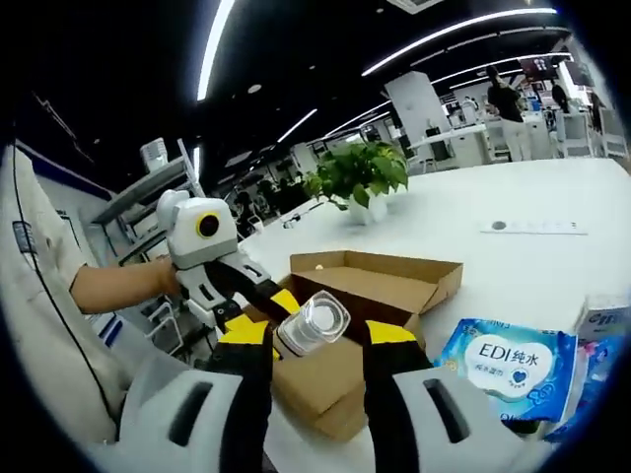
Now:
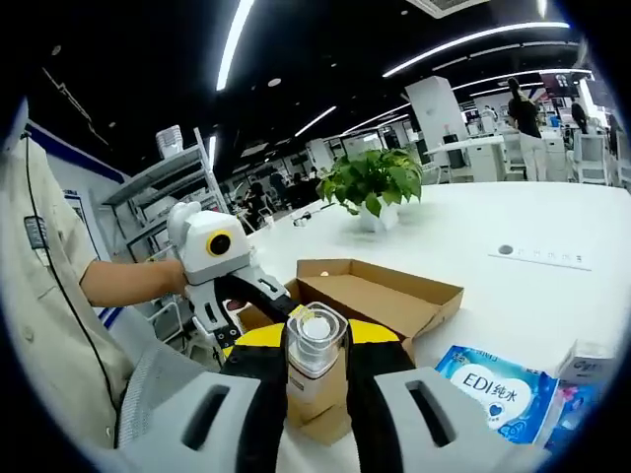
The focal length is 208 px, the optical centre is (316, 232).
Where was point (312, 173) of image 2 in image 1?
[297, 178]
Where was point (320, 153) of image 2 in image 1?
[305, 157]
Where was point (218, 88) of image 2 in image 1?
[199, 98]
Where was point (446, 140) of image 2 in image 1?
[428, 133]
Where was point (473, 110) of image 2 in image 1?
[454, 102]
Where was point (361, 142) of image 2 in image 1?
[344, 143]
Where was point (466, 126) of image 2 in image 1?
[448, 118]
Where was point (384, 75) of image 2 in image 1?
[363, 74]
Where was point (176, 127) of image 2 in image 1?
[160, 140]
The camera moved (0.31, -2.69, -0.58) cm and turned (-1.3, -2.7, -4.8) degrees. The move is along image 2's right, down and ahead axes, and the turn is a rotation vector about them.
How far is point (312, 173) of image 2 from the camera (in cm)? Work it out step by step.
Match in image 1: (297, 178)
Lens distortion: small
Without the rotation = (297, 178) rotated by (1.3, 2.7, 4.8) degrees = (312, 172)
Shift in y = 172 − 173 = -1 px, too small to triangulate
Depth by eye ≈ 575.8 cm
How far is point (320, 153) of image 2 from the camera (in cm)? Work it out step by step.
Match in image 1: (305, 157)
Lens distortion: small
Without the rotation = (305, 157) rotated by (1.3, 2.7, 4.8) degrees = (321, 151)
Shift in y = 151 − 153 = -2 px, too small to triangulate
Depth by eye ≈ 566.1 cm
